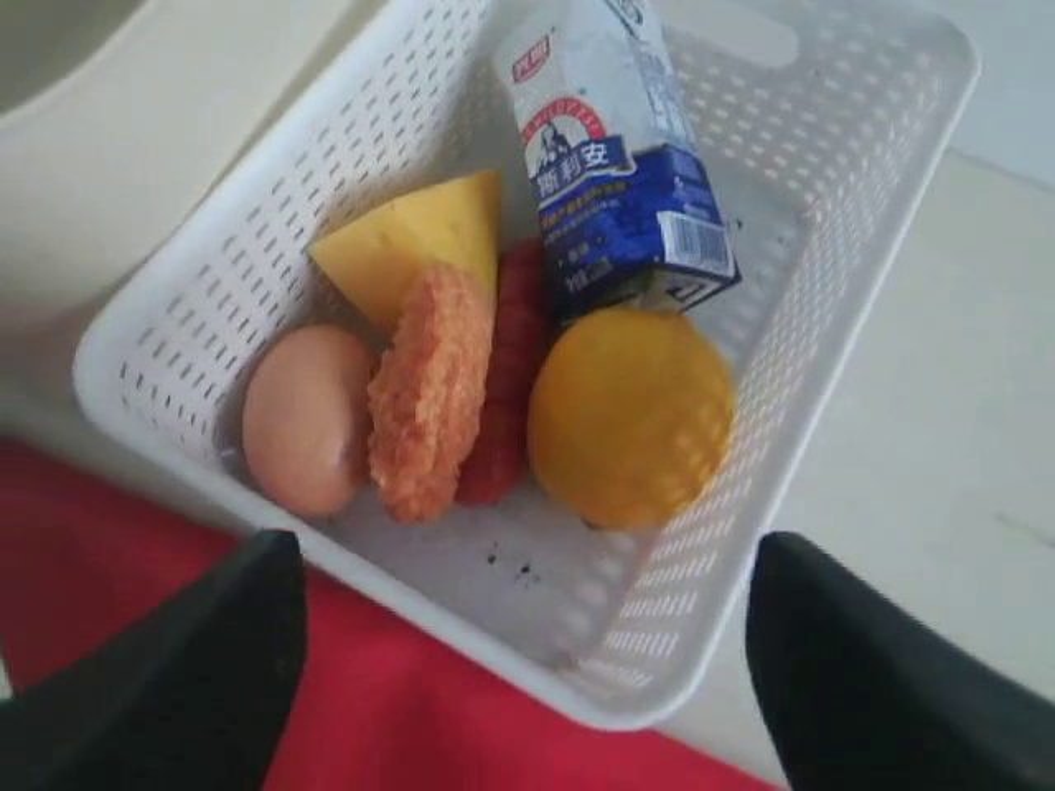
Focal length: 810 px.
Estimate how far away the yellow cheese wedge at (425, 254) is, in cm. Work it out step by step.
Real size ≈ 5.4 cm
Edge pixels: (336, 285), (498, 229)
Size in pixels = √((498 - 336)² + (285 - 229)²) = 171 px
Distance = focal length · real size / size in pixels = 810 · 5.4 / 171 = 25.6 cm
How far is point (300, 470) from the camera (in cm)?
21.9
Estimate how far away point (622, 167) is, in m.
0.23
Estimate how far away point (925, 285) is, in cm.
29.6
